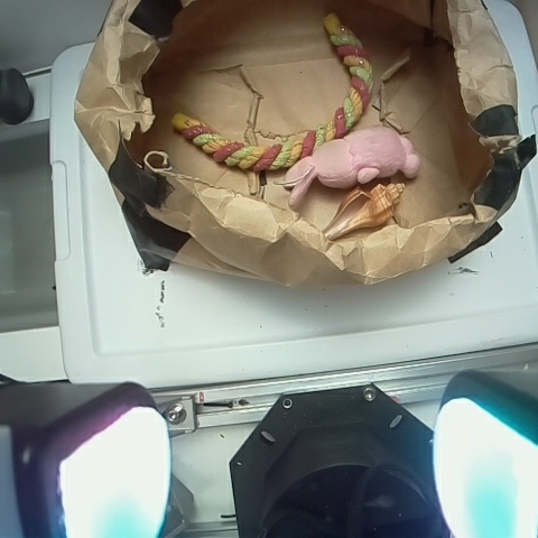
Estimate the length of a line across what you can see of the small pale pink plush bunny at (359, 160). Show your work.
Real size ≈ 9.8 cm
Edges: (284, 179), (413, 147)
Size in the image = √((413 - 284)² + (179 - 147)²) = 133 px
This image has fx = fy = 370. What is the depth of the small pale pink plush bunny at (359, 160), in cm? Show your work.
Distance from the camera = focal length · real size / size in the image = 370 · 9.8 / 133 = 27.3 cm
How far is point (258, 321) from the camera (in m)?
0.284
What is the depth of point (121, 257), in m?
0.290
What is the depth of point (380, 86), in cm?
29.1
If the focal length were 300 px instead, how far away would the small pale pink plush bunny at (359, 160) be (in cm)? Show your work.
Distance from the camera = focal length · real size / size in the image = 300 · 9.8 / 133 = 22.1 cm
